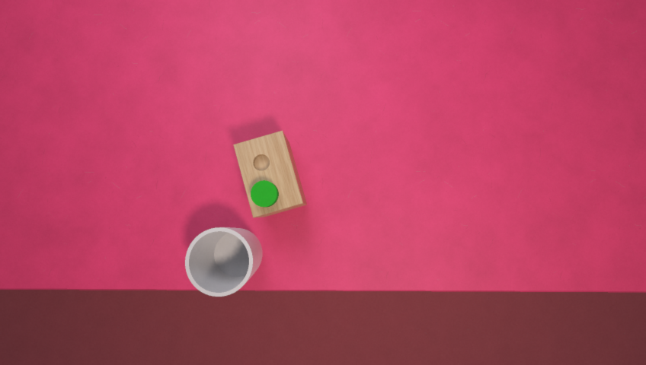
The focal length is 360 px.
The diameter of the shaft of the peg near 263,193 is 33 mm.
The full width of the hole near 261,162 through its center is 21 mm.
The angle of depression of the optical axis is 85°.
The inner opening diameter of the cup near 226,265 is 74 mm.
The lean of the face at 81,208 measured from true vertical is 90°.
